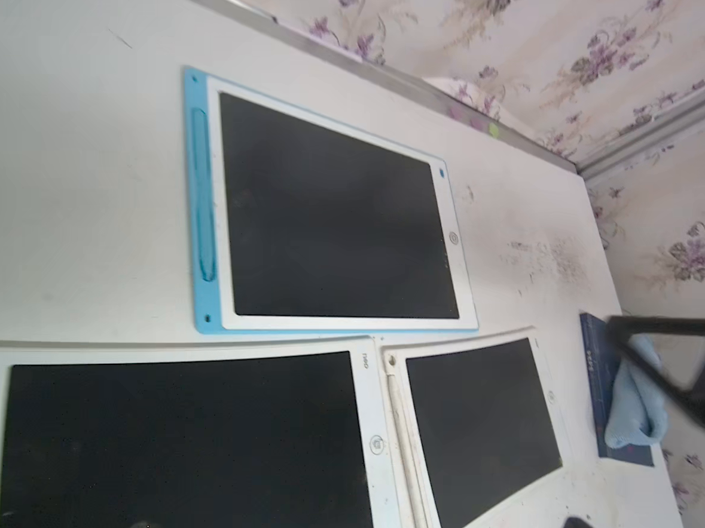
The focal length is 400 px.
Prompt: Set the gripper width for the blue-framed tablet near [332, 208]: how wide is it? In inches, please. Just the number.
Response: 7.5

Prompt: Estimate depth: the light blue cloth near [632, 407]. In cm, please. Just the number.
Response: 50.8

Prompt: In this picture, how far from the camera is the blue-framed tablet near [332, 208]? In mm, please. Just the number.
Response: 347

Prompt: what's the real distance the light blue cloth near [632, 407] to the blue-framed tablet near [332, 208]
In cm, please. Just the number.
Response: 44.7

